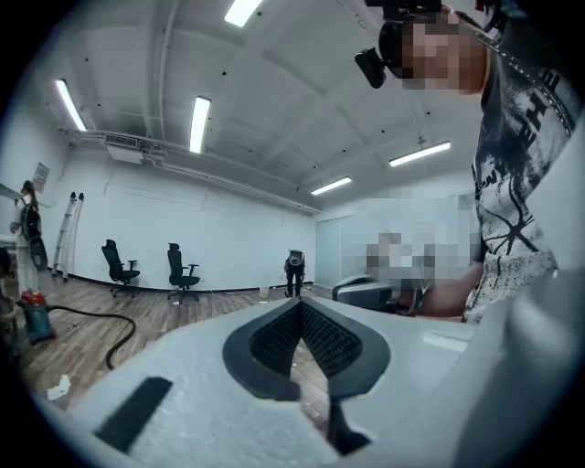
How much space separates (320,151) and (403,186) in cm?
242.0

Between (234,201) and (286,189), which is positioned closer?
(234,201)

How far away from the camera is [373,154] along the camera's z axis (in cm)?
305.1

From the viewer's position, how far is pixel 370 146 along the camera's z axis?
2798 mm

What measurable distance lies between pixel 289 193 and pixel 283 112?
2543 millimetres

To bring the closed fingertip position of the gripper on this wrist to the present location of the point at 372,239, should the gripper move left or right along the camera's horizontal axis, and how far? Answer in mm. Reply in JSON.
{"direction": "right", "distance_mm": 2124}

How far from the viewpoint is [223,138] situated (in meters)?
2.729

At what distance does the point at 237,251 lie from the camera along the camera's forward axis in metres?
3.559

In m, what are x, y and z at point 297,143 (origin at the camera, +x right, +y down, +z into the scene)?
(0.043, -2.225, 3.050)

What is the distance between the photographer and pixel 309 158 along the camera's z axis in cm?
361.9

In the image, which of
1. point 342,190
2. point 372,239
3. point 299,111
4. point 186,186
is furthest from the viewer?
point 342,190

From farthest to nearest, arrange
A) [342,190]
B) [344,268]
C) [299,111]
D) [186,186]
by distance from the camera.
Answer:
[342,190] > [344,268] > [186,186] > [299,111]

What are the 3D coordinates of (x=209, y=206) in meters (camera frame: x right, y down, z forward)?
(-2.220, -0.708, 3.212)

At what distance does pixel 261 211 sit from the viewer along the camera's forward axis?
4193mm

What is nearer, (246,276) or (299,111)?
(299,111)

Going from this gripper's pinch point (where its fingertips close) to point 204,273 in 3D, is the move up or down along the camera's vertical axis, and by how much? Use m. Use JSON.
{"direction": "down", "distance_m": 0.930}

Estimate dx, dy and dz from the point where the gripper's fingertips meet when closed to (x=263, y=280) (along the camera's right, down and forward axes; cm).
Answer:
(-96.5, 134.5, 385.6)

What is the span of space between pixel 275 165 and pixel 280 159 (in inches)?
13.55

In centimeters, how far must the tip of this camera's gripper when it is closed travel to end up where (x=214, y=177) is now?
355.9

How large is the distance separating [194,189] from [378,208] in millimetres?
4980

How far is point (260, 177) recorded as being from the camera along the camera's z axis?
3.868m

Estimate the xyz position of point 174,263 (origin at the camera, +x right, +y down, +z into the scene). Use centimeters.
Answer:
(-245.4, 61.2, 223.6)

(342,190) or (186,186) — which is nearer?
(186,186)

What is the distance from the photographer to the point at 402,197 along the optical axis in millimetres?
3059

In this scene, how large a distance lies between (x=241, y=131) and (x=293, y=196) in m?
2.576

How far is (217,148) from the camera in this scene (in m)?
3.028

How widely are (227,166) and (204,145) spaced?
0.851 meters
